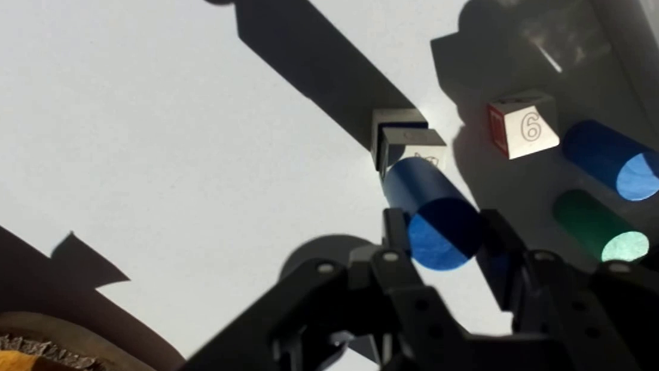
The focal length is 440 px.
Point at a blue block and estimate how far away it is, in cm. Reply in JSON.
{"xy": [622, 163], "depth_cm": 23.5}
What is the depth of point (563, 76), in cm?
27.0
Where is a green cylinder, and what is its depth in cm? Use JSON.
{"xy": [606, 235], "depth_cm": 25.9}
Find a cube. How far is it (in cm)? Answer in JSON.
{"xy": [523, 112], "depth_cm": 24.8}
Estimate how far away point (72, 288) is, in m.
0.309
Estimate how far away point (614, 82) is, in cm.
27.4
